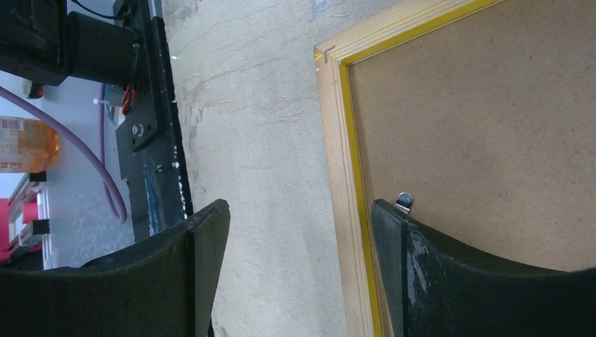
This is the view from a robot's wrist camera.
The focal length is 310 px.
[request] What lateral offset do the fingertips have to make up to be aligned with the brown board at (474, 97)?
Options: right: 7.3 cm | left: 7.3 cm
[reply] right: 7.3 cm
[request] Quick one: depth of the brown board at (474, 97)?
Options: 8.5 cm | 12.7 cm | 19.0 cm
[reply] 12.7 cm
